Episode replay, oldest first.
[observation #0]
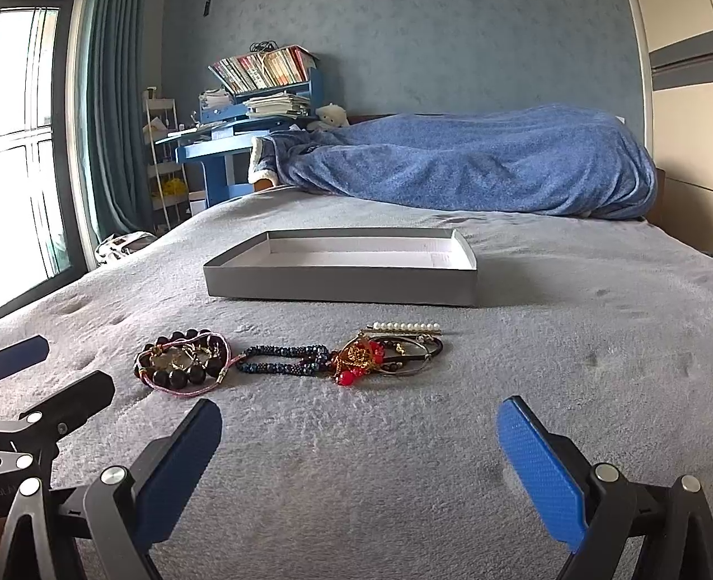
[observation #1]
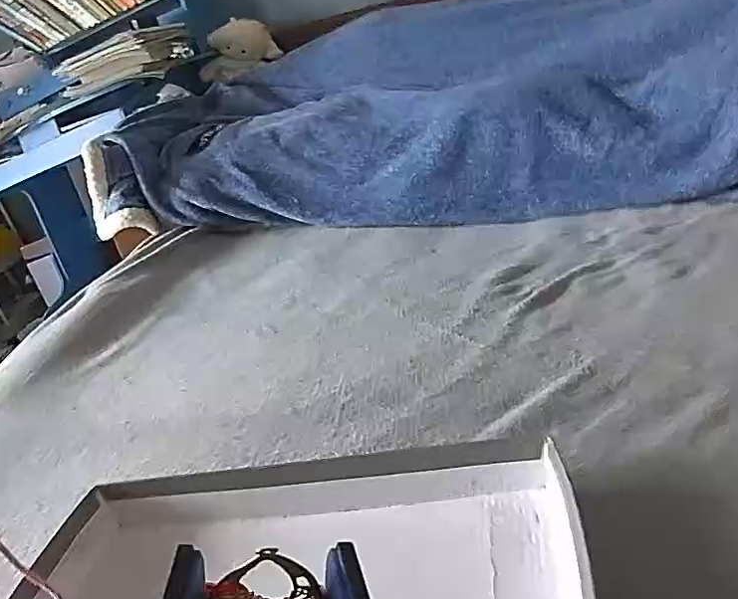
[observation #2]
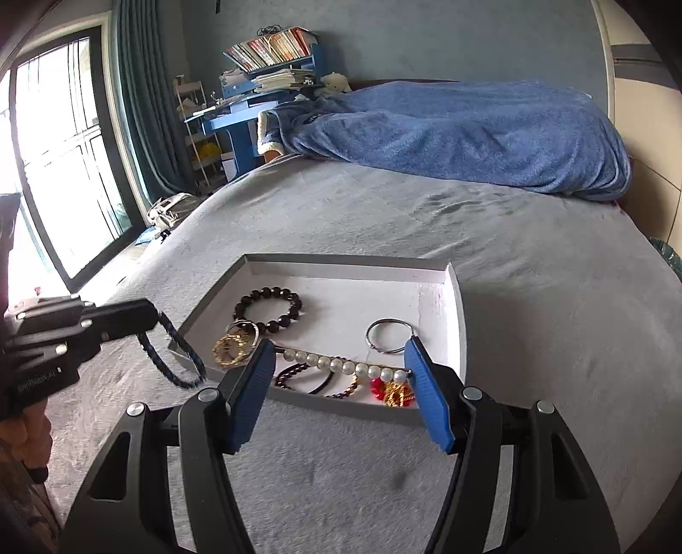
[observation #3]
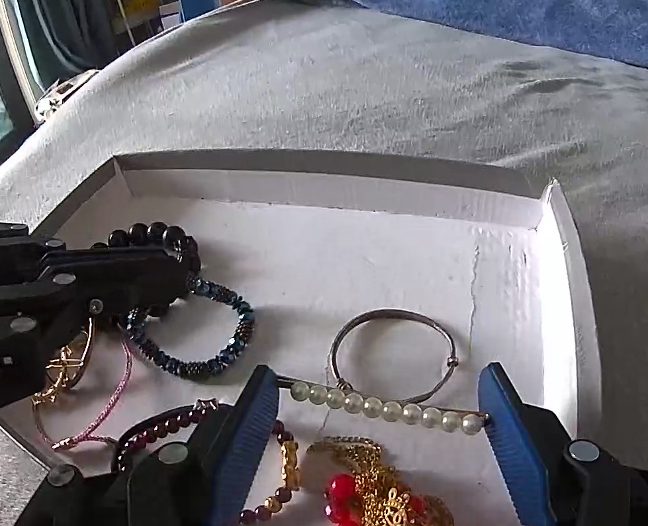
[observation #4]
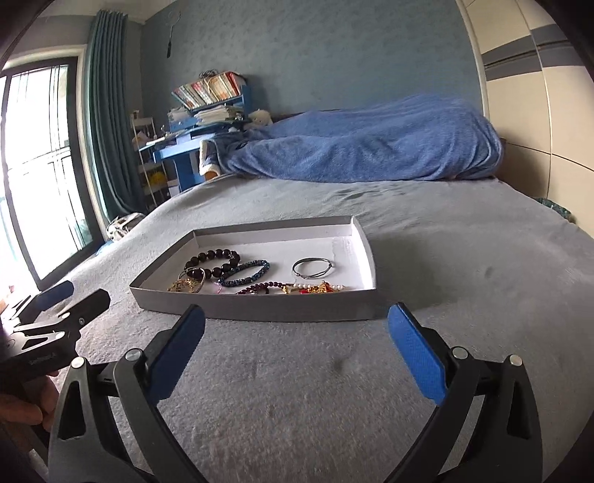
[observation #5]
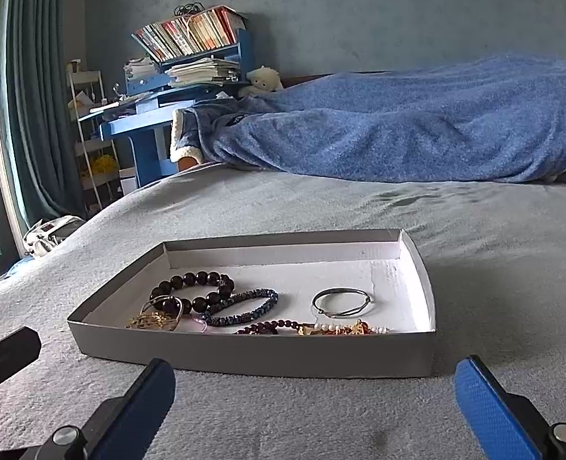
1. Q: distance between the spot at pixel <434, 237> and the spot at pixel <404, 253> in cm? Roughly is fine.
Looks like 13 centimetres.
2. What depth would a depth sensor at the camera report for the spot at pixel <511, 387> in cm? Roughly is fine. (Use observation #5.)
About 17 centimetres from the camera.
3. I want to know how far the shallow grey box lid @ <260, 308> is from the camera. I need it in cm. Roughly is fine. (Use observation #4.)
Depth: 21 centimetres.
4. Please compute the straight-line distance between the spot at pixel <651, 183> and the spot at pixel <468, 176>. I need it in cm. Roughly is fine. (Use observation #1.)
Best guess: 25 centimetres.
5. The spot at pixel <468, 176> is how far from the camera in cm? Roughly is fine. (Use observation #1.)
Depth: 84 centimetres.
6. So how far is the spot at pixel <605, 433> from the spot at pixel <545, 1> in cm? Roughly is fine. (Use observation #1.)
Around 86 centimetres, point to point.
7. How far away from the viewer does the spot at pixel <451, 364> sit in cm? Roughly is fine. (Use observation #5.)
It's 21 centimetres away.
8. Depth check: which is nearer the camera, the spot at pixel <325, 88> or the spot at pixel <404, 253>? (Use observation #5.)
The spot at pixel <404, 253> is nearer.
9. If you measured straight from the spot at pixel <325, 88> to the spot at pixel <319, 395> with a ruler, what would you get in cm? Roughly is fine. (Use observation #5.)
Roughly 117 centimetres.
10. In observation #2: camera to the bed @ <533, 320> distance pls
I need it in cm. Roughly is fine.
That's 25 centimetres.
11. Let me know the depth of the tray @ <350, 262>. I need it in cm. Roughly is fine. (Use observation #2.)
The camera is 34 centimetres from the tray @ <350, 262>.
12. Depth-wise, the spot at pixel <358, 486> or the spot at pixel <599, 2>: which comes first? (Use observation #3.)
the spot at pixel <358, 486>
